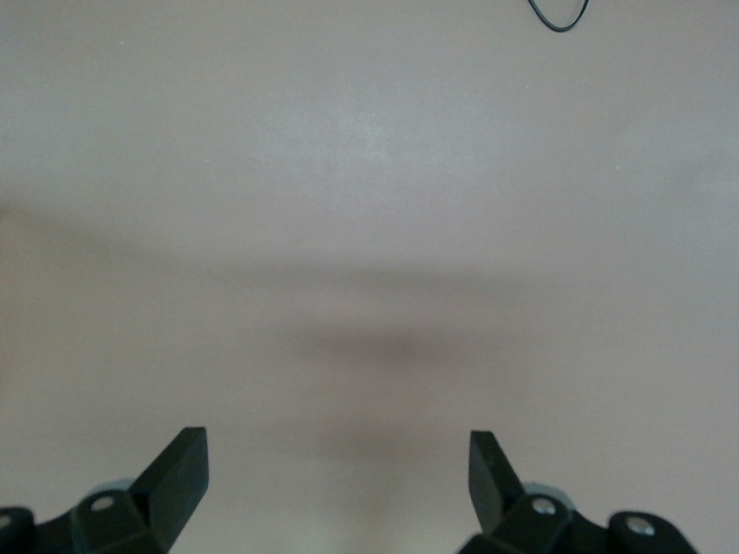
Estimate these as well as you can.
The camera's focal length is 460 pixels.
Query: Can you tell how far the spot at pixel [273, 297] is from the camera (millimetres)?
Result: About 580 millimetres.
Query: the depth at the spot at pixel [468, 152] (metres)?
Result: About 0.546 metres.
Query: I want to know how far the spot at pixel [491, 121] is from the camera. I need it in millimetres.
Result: About 541 millimetres.
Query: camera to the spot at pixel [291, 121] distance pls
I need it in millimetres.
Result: About 540 millimetres.
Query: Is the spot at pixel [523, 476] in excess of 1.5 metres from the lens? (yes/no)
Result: No.
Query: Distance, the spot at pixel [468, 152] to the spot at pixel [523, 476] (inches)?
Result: About 19.6 inches.
